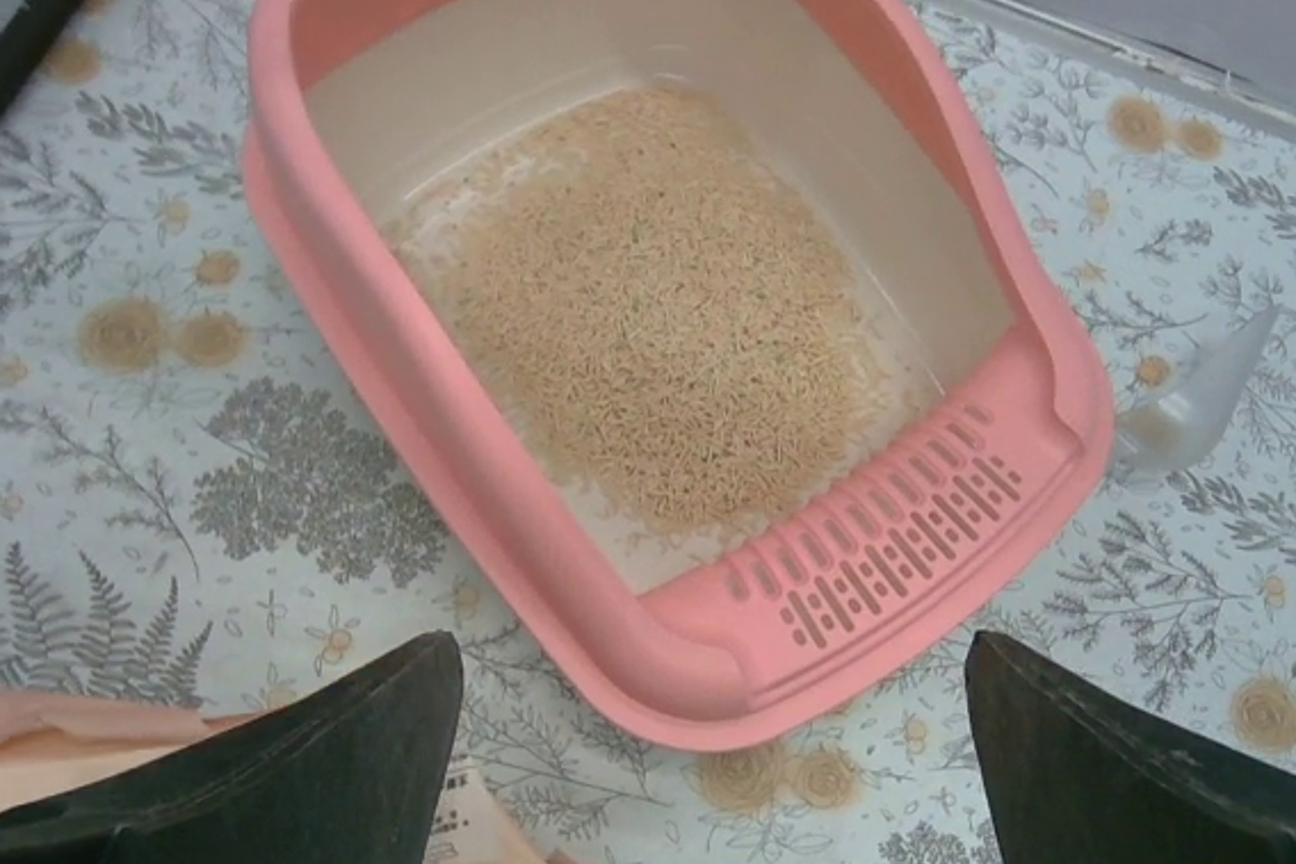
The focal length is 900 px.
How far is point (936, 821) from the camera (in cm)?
43.3
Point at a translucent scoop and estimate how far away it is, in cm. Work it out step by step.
Position in the image: (1169, 434)
Edge pixels: (1177, 373), (1224, 429)
Size in the image = sqrt((1224 - 1177)^2 + (429 - 373)^2) = 73 px
Real size ≈ 3.7 cm
Depth = focal length * real size / size in the image = 900 * 3.7 / 73 = 45.6 cm
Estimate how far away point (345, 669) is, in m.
0.41
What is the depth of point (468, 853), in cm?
32.2
